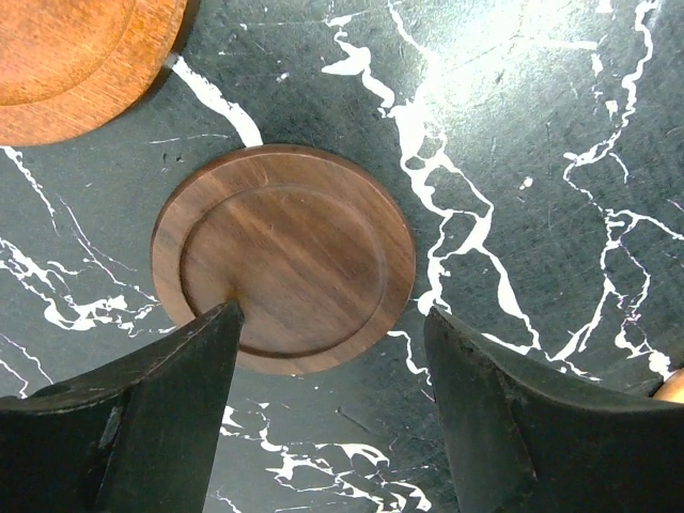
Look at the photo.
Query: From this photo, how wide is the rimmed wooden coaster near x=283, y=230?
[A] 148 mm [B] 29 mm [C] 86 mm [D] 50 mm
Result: C
